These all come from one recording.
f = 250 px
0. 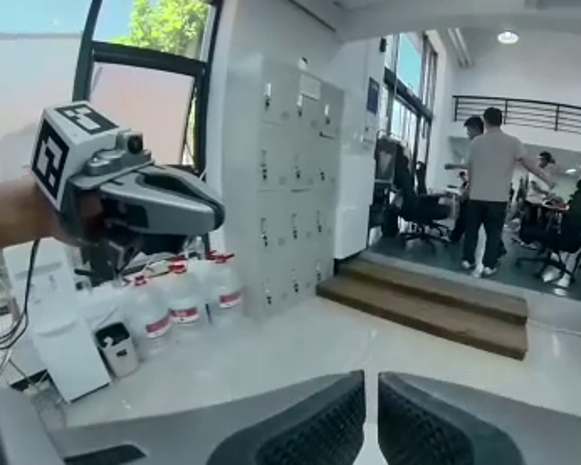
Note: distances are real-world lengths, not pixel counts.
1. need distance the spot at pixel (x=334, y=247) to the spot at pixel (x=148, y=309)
Approximately 2.2 m
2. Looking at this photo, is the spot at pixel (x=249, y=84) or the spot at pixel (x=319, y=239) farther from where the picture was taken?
The spot at pixel (x=319, y=239)
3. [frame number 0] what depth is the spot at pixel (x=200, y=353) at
Approximately 2.1 m
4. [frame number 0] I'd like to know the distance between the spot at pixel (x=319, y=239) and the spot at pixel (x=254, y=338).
Approximately 1.4 m
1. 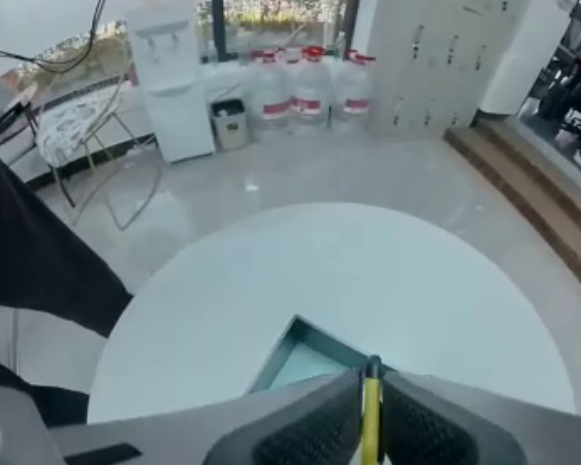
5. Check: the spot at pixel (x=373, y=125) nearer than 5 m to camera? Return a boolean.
True
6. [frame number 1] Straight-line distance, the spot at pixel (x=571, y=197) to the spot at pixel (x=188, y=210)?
Approximately 3.2 m
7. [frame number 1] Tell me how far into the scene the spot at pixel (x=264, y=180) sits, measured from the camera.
Approximately 1.9 m
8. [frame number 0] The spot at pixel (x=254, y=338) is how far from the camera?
Approximately 2.3 m
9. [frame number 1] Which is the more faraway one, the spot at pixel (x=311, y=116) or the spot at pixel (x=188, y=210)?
The spot at pixel (x=311, y=116)
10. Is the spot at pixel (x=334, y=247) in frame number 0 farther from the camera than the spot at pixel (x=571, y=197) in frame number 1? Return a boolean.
True
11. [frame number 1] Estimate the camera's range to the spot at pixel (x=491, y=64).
Approximately 1.7 m
